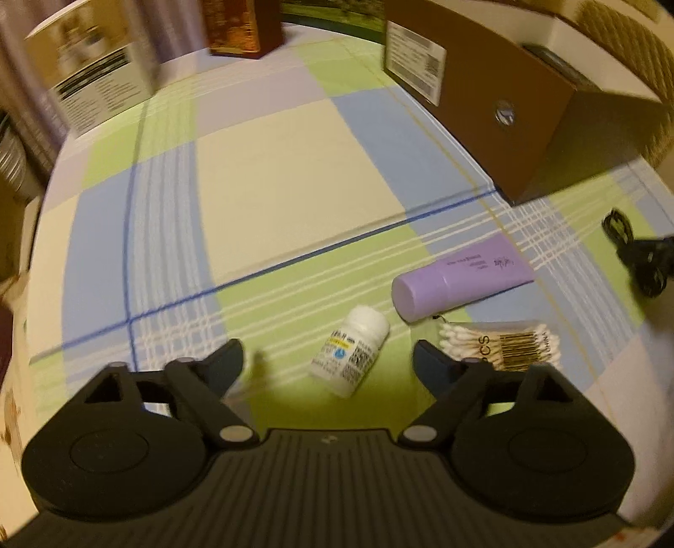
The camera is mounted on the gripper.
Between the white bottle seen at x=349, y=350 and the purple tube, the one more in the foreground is the white bottle.
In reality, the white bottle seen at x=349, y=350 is 27 mm wide.
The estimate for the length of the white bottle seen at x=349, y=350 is 48 mm.
